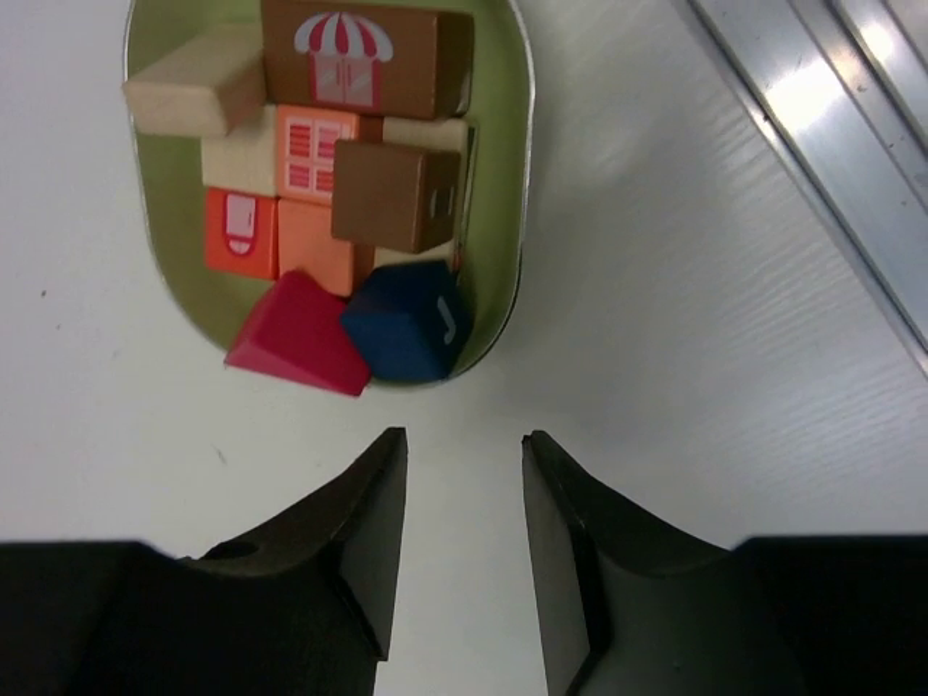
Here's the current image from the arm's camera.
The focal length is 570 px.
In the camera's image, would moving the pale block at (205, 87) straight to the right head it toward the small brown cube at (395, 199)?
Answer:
yes
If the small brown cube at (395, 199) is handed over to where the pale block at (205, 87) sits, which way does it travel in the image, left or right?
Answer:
left
